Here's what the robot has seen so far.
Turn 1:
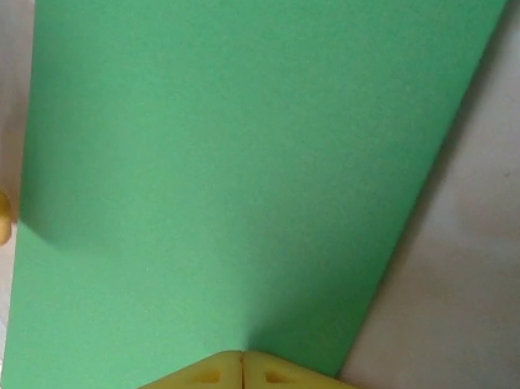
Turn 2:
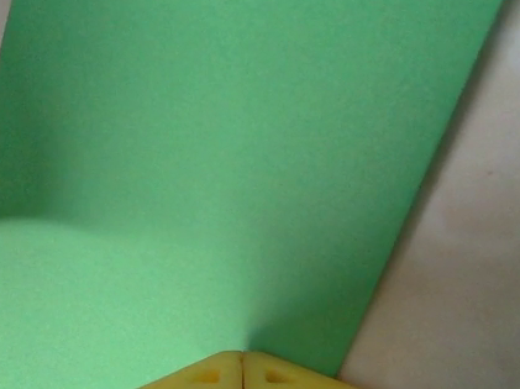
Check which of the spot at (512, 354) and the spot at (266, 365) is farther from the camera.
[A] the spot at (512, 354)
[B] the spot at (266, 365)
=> [B] the spot at (266, 365)
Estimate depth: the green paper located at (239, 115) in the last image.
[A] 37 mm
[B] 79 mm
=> [B] 79 mm
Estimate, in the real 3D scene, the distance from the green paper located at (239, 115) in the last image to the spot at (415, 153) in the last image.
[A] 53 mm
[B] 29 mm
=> [B] 29 mm
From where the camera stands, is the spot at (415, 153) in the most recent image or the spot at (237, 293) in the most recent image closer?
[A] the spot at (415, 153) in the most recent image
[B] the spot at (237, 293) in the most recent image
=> [A] the spot at (415, 153) in the most recent image
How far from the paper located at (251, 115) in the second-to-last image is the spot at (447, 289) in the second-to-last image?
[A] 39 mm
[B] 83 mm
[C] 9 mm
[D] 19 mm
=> [A] 39 mm
